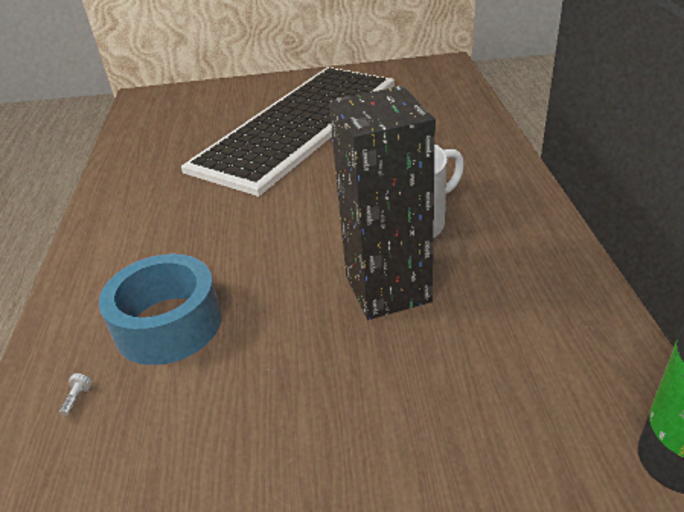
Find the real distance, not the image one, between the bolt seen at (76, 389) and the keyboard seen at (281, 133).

around 46.3 cm

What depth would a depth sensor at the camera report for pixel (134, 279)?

around 61.2 cm

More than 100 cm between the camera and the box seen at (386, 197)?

nope

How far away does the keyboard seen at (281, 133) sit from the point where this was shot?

around 87.7 cm

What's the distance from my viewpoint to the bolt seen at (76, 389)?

around 54.5 cm

